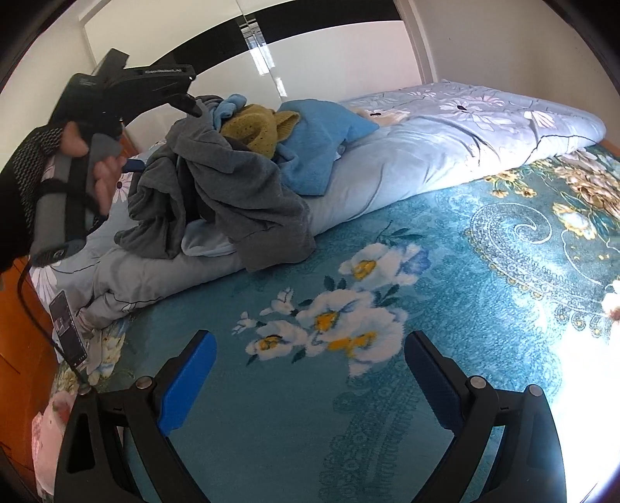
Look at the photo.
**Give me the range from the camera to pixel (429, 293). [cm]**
20.5 cm

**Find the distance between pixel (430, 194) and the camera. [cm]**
29.7 cm

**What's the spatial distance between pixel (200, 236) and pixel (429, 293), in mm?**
314 mm

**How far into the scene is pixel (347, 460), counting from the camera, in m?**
0.132 m

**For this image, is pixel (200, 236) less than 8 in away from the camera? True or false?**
false

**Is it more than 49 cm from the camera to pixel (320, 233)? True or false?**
false

